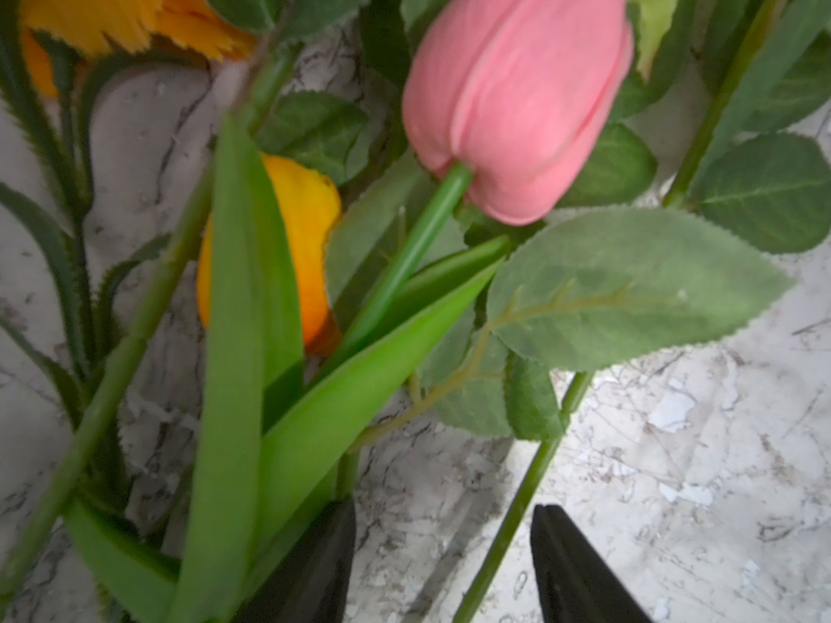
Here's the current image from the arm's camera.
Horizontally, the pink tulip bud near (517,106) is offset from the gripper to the right.
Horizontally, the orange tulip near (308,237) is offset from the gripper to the left.
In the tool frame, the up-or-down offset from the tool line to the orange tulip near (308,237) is 68 mm up.
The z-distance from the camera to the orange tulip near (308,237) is 78 mm.
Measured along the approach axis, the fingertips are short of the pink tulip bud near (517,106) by 5 mm.
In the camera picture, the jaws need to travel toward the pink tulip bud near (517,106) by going up.
